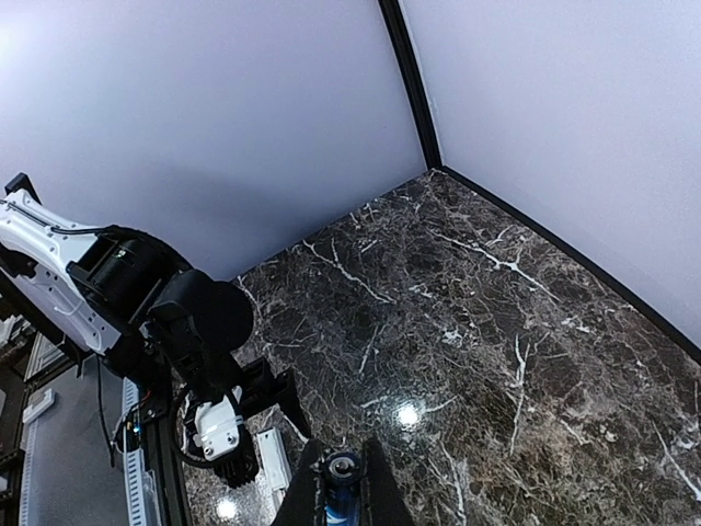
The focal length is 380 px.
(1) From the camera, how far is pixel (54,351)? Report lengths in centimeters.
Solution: About 84.4 cm from the camera.
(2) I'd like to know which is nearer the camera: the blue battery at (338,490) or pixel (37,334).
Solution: the blue battery at (338,490)
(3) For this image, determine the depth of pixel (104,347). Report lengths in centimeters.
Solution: It's 52.2 cm away.
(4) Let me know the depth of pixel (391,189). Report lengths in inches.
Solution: I'd estimate 35.2 in.
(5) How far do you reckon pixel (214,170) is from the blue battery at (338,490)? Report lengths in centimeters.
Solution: Straight line: 71.1 cm.
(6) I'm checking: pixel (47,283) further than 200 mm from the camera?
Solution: Yes.
